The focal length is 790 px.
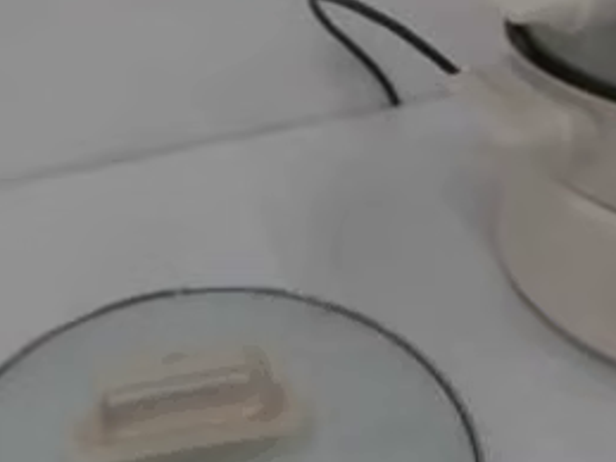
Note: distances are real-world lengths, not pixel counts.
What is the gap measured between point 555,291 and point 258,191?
0.797 feet

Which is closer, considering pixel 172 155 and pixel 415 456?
pixel 415 456

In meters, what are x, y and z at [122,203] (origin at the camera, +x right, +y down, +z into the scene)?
(-0.148, -0.023, 0.617)

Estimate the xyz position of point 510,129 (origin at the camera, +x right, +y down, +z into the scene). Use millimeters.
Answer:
(94, -47, 414)

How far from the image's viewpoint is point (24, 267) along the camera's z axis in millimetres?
547

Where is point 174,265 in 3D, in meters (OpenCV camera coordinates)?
(-0.094, 0.024, 0.544)

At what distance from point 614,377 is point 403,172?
243 millimetres

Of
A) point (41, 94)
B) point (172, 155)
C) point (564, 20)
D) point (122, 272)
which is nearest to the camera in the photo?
point (564, 20)

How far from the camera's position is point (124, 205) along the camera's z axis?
613mm

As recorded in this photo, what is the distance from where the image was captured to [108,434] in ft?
1.189

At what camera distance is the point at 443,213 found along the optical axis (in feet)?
1.938

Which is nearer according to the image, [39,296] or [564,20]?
[564,20]

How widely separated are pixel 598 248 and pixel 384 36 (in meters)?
0.337

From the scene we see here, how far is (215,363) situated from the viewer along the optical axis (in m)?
0.366

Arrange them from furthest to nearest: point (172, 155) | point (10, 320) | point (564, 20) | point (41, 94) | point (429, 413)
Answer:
point (172, 155)
point (41, 94)
point (10, 320)
point (429, 413)
point (564, 20)

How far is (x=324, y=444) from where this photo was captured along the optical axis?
1.312ft

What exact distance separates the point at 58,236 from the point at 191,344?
0.180 m

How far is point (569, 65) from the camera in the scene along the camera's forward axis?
0.410m

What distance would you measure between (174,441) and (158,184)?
317 mm

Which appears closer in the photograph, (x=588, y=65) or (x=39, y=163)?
(x=588, y=65)

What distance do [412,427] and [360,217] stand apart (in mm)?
209

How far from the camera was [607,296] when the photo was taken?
0.434 meters

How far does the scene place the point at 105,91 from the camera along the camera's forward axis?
2.123ft
